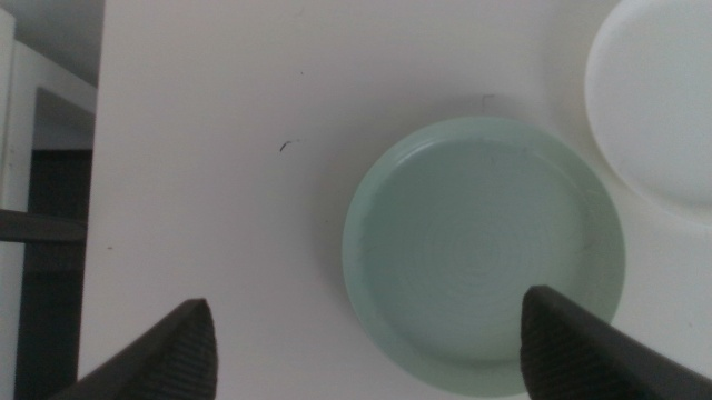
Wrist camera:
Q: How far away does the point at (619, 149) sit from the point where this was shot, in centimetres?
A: I'd say 35.2 centimetres.
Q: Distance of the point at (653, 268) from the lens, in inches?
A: 13.3 inches or so.
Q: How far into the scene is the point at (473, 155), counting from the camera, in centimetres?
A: Depth: 35.6 centimetres.
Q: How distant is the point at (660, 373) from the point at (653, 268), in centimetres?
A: Around 30.3 centimetres, point to point.
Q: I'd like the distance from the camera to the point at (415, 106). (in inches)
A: It's 14.5 inches away.
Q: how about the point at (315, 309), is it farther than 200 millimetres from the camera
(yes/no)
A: yes
